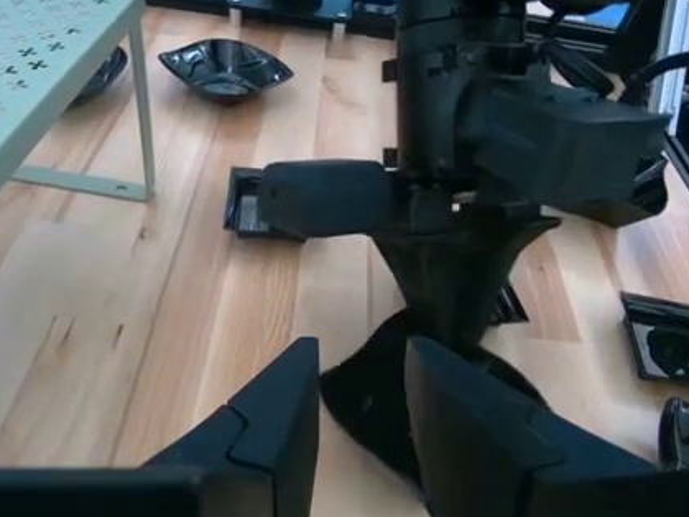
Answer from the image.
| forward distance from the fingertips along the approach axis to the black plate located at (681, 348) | 19.0 cm |
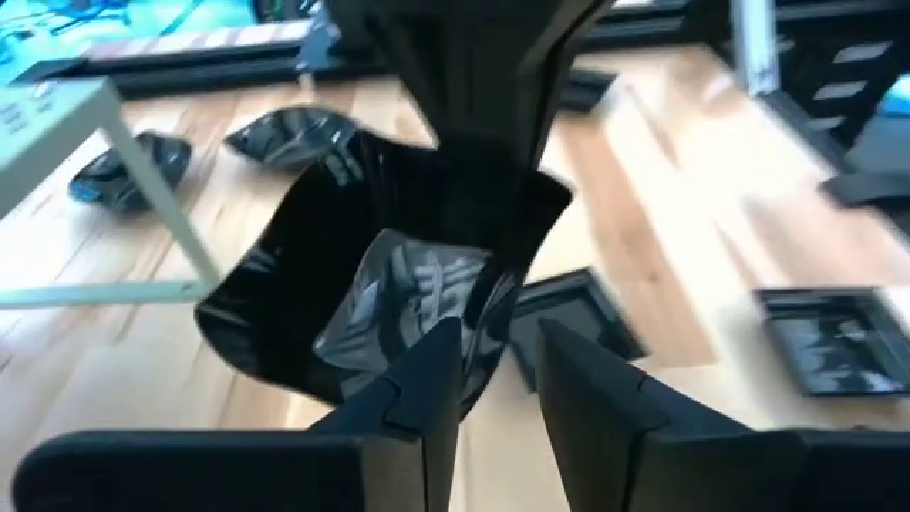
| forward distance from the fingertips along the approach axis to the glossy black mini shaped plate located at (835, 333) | 10.9 cm |
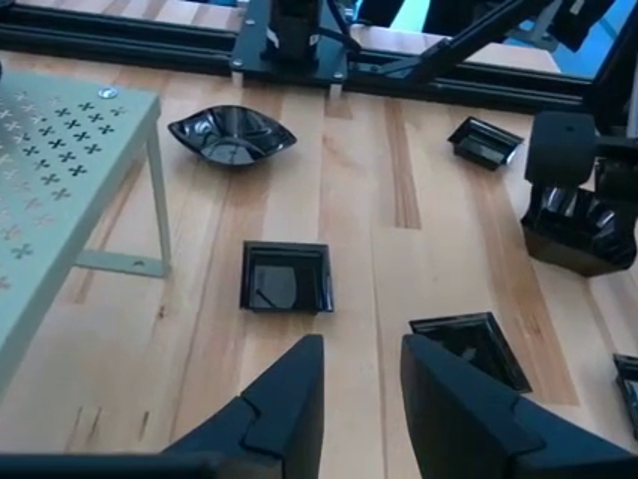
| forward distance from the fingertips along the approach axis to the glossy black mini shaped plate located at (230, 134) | 34.9 cm |
